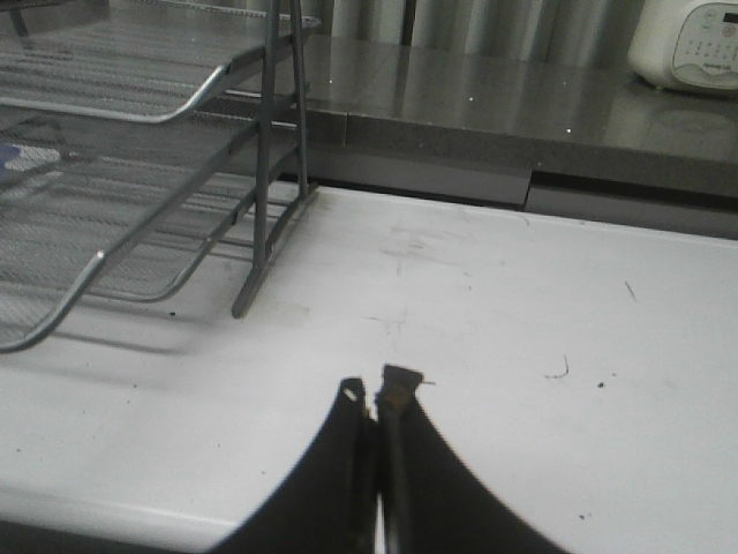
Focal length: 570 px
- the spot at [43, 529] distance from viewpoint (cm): 28.6
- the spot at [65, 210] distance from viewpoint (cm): 55.0
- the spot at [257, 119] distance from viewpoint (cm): 44.8
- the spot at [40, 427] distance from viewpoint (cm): 33.1
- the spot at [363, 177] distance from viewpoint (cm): 68.5
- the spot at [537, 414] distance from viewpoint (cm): 37.8
